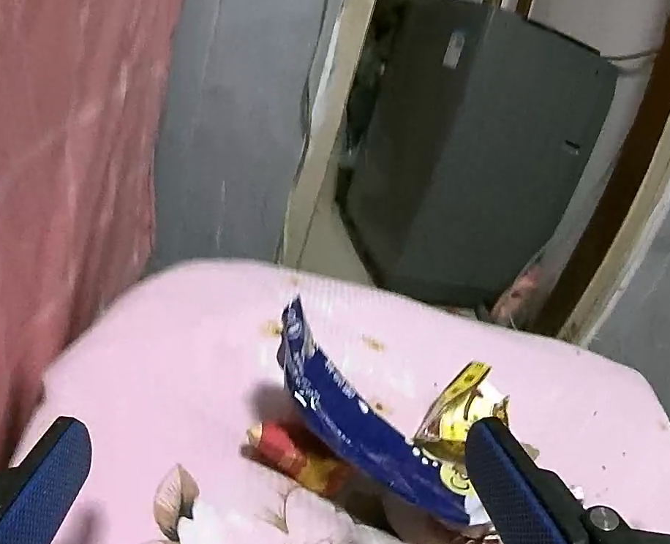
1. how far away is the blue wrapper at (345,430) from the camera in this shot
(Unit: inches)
6.6 inches
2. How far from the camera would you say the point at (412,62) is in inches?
46.7 inches
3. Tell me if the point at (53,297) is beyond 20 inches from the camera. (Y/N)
N
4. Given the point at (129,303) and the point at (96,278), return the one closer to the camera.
the point at (129,303)
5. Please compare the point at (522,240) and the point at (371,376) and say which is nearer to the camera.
the point at (371,376)
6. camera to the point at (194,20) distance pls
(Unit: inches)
19.2 inches
